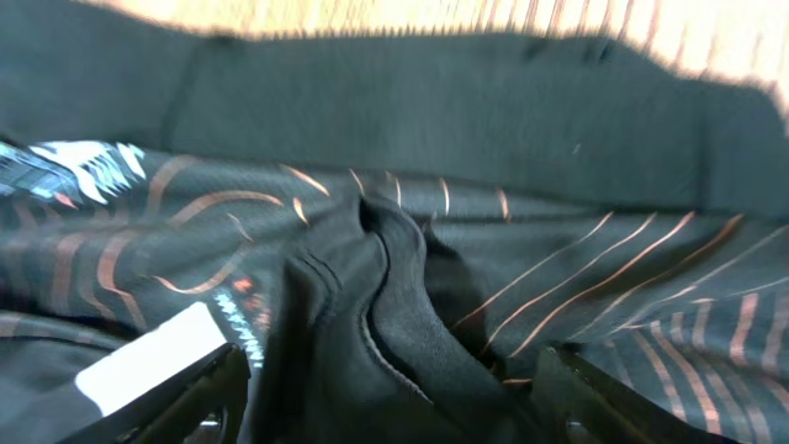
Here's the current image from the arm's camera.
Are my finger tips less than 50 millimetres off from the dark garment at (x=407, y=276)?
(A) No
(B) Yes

B

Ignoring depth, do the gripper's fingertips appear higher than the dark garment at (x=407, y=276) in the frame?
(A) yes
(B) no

B

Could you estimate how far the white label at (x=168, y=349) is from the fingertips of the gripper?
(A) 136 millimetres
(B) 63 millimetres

B

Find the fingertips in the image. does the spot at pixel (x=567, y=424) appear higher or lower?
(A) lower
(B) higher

A

